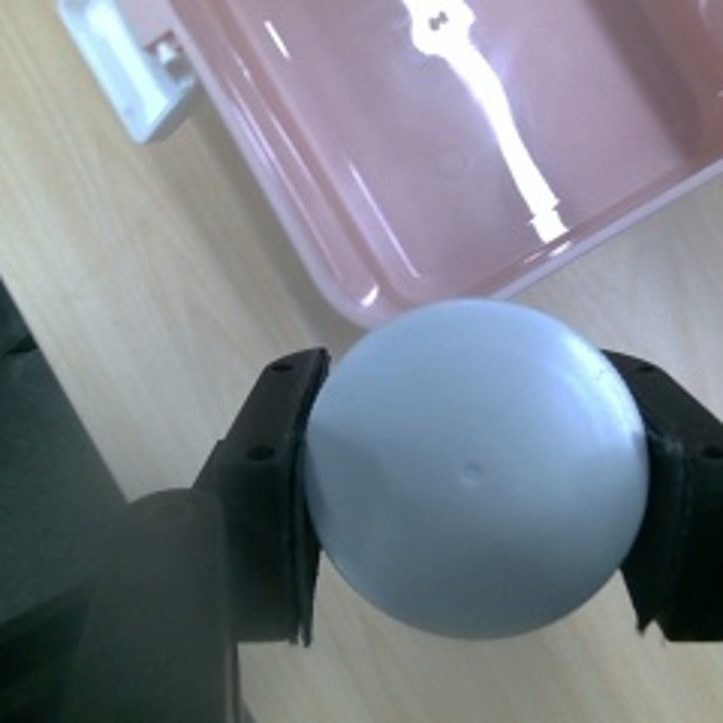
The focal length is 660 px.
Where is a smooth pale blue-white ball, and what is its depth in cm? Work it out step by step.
Pixel: (477, 456)
Edges: (305, 469), (646, 469)
Size in the image = 646 - 305 = 341 px
Real size ≈ 4.1 cm
Distance from the camera = focal length × real size / size in the image = 660 × 4.1 / 341 = 7.9 cm
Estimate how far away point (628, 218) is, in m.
0.269
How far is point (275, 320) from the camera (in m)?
0.284
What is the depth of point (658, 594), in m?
0.077
